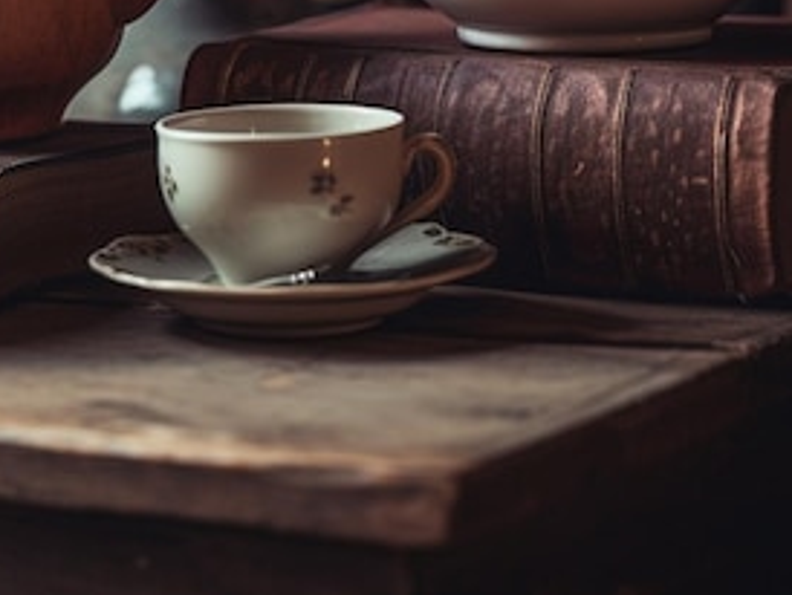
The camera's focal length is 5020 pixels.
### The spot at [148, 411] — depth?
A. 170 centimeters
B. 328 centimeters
A

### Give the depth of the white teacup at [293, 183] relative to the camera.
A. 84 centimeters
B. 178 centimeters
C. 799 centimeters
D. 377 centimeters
B

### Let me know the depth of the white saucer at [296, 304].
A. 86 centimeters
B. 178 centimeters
B

